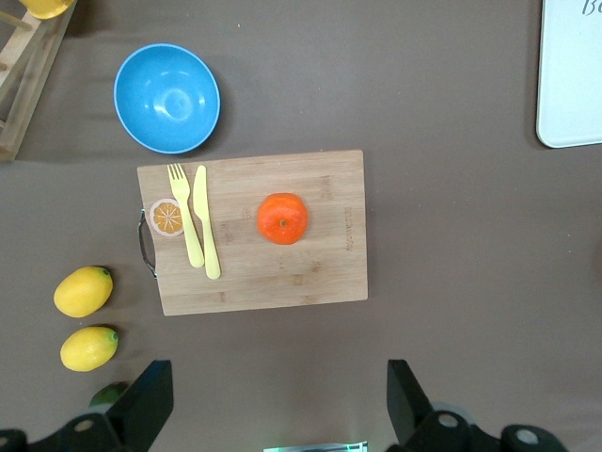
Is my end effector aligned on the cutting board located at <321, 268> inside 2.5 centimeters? nope
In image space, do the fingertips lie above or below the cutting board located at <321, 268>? below
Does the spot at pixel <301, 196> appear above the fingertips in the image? yep
